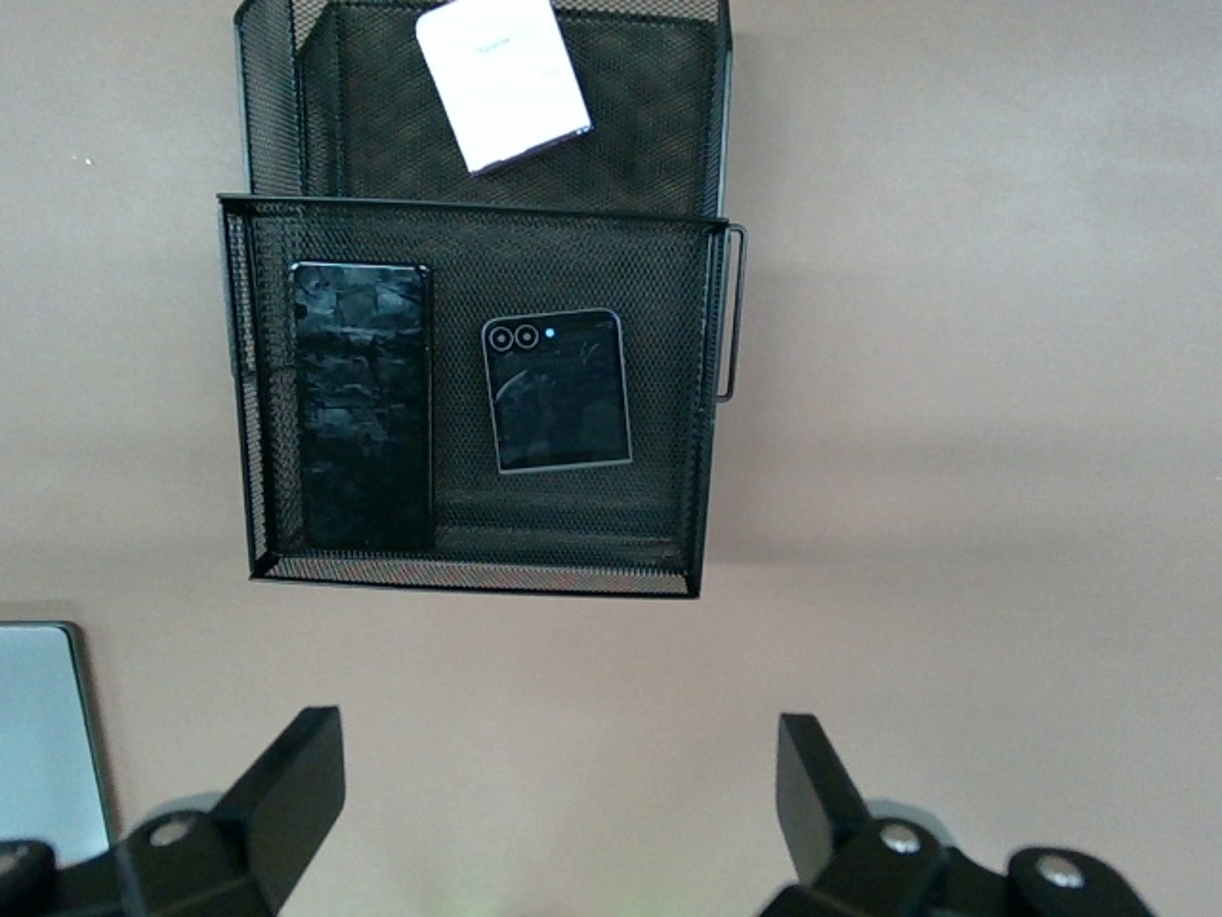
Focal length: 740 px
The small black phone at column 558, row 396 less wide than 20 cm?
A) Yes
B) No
A
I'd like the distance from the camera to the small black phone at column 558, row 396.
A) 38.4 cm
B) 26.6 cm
A
